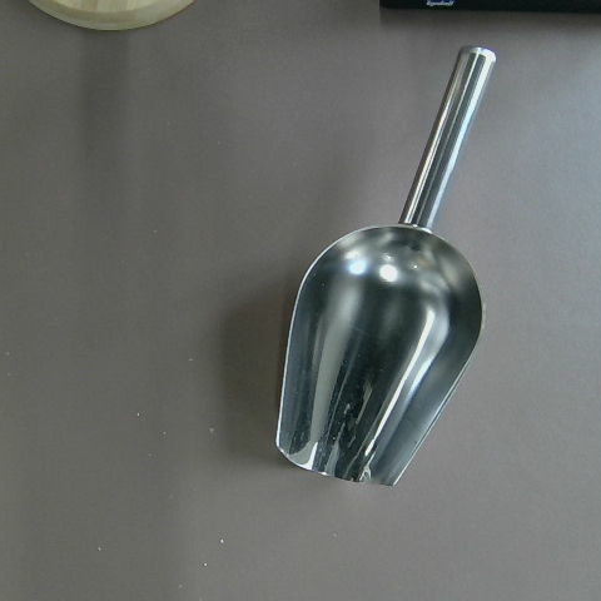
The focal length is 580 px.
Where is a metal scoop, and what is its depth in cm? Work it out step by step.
Position in the image: (385, 364)
Endpoints: (334, 476), (477, 47)
Apparent size = sqrt((477 - 334)^2 + (476 - 47)^2) = 452 px
Actual size ≈ 23.8 cm
Distance = focal length * actual size / apparent size = 580 * 23.8 / 452 = 30.5 cm
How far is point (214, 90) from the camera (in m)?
0.35
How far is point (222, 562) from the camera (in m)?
0.34
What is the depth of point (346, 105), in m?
0.35
